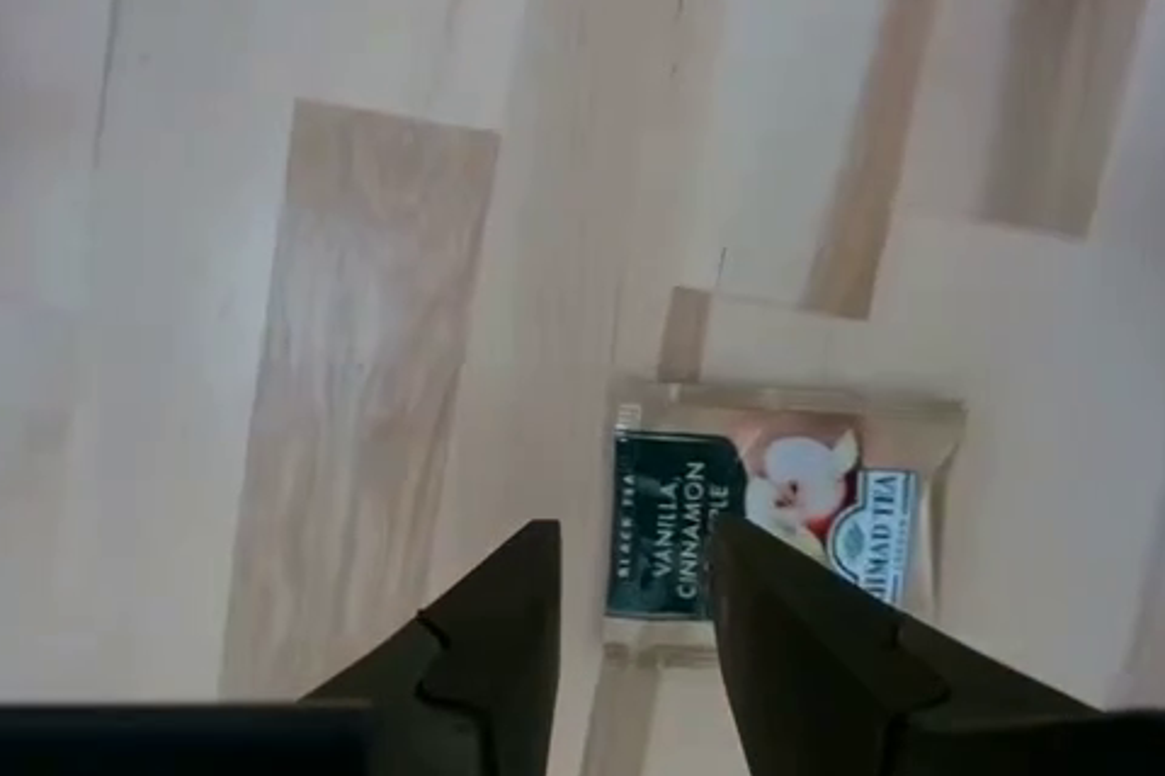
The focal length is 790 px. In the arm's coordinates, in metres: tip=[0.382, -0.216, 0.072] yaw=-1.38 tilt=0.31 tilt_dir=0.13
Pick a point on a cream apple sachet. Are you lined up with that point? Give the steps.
Cream apple sachet: at (819, 461)
Where the gripper would land: (608, 492)
Offset right in the picture ≈ 0.047 m
Offset up in the picture ≈ 0.006 m
Picture right, in the arm's axes = (cos(yaw), sin(yaw)) = (cos(-1.38), sin(-1.38)) = (0.190, -0.982)
Picture up, in the arm's axes = (-sin(yaw), cos(yaw)) = (0.982, 0.190)
Move = offset right · picture right + offset up · picture up = 0.047 · (0.190, -0.982) + 0.006 · (0.982, 0.190) = (0.015, -0.045) m
Goal = tip + move = (0.382, -0.216) + (0.015, -0.045) = (0.397, -0.261) m
Length of the move = √(0.015² + (-0.045)²) = 0.047 m
Lined up (within 0.02 m)? 0.047 ≥ 0.02, so no
